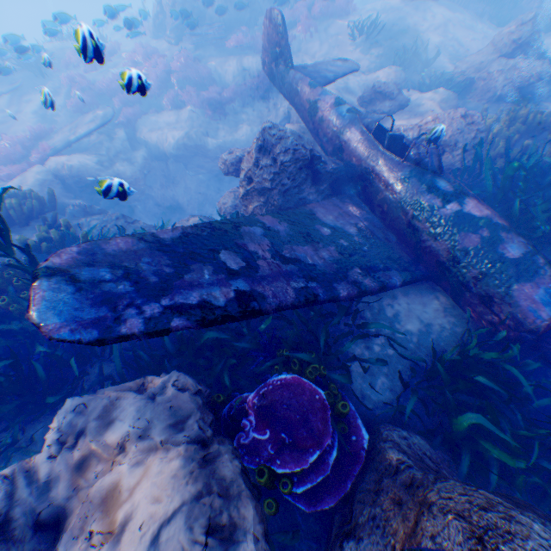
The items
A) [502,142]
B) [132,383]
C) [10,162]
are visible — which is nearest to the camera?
[132,383]

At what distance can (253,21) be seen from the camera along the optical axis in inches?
632

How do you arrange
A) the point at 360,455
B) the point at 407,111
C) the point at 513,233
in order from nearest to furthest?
1. the point at 360,455
2. the point at 513,233
3. the point at 407,111

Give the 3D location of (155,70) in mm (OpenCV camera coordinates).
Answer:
(-6794, -11616, 15586)

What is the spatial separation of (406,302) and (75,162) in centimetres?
1323

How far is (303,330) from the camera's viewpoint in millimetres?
4551

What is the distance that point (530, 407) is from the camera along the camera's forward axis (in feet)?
13.1

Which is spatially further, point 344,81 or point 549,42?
point 549,42

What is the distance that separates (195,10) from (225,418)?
72.2 feet

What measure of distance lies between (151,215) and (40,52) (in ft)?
24.0

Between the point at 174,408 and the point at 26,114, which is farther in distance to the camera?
the point at 26,114

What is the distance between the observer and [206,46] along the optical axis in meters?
16.3

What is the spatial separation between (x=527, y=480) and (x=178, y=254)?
5559 mm

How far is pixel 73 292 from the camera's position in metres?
2.84

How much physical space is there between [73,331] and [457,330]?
5504 mm

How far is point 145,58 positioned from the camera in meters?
16.7

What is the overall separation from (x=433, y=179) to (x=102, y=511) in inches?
259

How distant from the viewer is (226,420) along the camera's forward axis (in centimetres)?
369

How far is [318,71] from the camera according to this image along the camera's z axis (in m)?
8.83

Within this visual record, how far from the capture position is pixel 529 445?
12.1ft

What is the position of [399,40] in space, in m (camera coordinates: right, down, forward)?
(6.05, -11.41, 13.40)

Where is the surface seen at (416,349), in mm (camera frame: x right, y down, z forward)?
(2357, 1247, 4613)

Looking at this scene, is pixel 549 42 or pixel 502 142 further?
pixel 549 42
